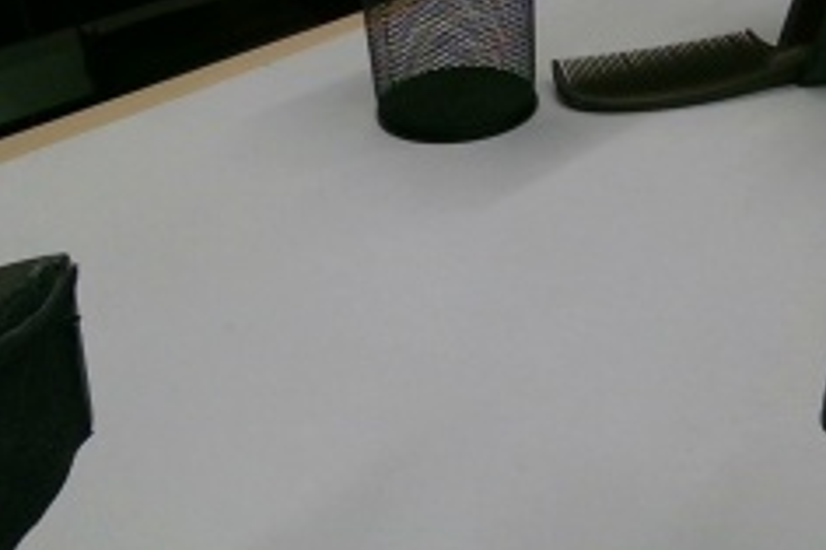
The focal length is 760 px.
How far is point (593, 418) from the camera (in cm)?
21.5
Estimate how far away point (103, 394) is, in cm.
24.7
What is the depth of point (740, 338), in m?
0.236
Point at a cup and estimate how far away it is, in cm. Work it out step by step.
Pixel: (442, 8)
Edges: (367, 21), (534, 5)
Span in the image = sqrt((534 - 367)**2 + (21 - 5)**2) = 168 px
Real span ~ 7.9 cm
Depth = focal length * real span / span in the image = 760 * 7.9 / 168 = 35.7 cm
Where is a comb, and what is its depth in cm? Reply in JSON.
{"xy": [677, 68], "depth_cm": 39.1}
